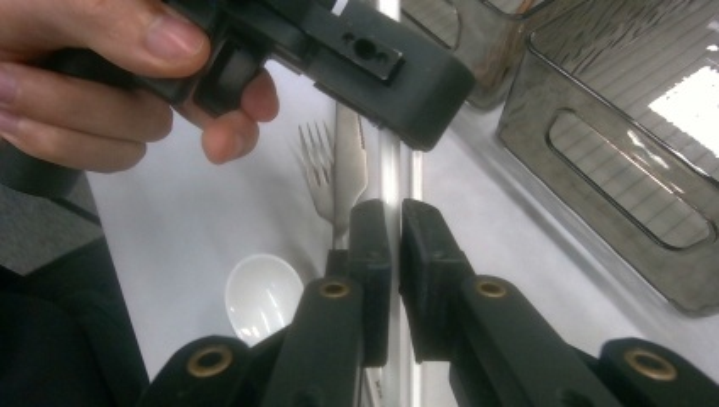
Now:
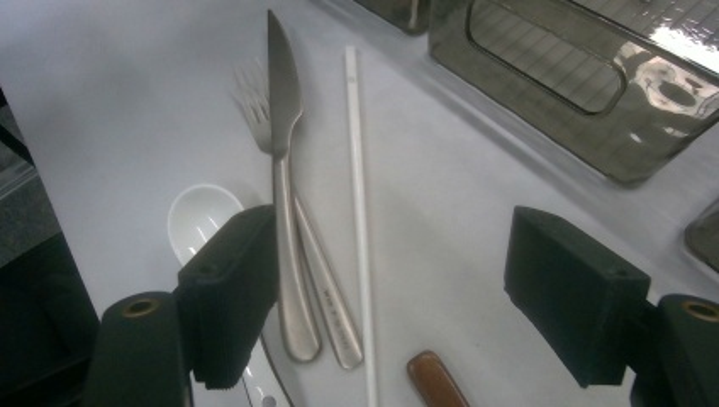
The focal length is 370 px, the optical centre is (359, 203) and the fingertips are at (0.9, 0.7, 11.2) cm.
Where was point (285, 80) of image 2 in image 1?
[352, 151]
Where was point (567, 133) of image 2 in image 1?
[631, 246]
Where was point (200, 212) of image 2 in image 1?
[259, 283]
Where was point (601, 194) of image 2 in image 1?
[661, 317]
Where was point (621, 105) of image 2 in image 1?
[702, 248]
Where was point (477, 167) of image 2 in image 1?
[536, 267]
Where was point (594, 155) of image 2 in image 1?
[657, 275]
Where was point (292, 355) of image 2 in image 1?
out of view
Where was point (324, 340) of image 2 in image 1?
out of view
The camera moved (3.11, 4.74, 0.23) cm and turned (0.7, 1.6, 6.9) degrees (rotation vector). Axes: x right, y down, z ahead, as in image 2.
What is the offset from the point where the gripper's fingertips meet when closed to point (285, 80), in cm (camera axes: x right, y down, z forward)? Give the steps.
Same point in image 1: (352, 151)
Lens distortion: small
Without the rotation = (352, 151) rotated by (-0.7, -1.6, -6.9) degrees = (336, 157)
Parallax in y = 157 − 80 = 77 px
Pixels from centre = 157 − 203 = -46 px
Depth = (focal length × move down − pixels from centre × move ahead) ÷ parallax = (370 × 4.74 − (-46) × 0.23) ÷ 77 = (1753.8 − (-10.58)) ÷ 77 = 1764.38 ÷ 77 = 22.9 cm
Right of the camera = (x − centre x) × depth ÷ focal length = (285 − 359) × 22.9 ÷ 370 = -4.6 cm
Down from the camera = (y − centre y) × depth ÷ focal length = (80 − 203) × 22.9 ÷ 370 = -7.6 cm
From the fingertips = (right, down, depth) − fingertips = (-4.6, -7.6, 22.9) − (0.9, 0.7, 11.2) = (-5.5, -8.3, 11.7) cm
Between the fingers? no
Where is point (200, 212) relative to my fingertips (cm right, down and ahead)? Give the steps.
Same point in image 1: (259, 283)
Lens distortion: small
Without the rotation = (259, 283) rotated by (-0.7, -1.6, -6.9) degrees = (258, 301)
Parallax in y = 301 − 212 = 89 px
Pixels from centre = 301 − 203 = 98 px
Depth = (focal length × move down − pixels from centre × move ahead) ÷ parallax = (370 × 4.74 − 98 × 0.23) ÷ 89 = (1753.8 − 22.54) ÷ 89 = 1731.26 ÷ 89 = 19.5 cm
Right of the camera = (x − centre x) × depth ÷ focal length = (200 − 359) × 19.5 ÷ 370 = -8.4 cm
Down from the camera = (y − centre y) × depth ÷ focal length = (212 − 203) × 19.5 ÷ 370 = 0.5 cm
From the fingertips = (right, down, depth) − fingertips = (-8.4, 0.5, 19.5) − (0.9, 0.7, 11.2) = (-9.3, -0.2, 8.3) cm
Between the fingers? no
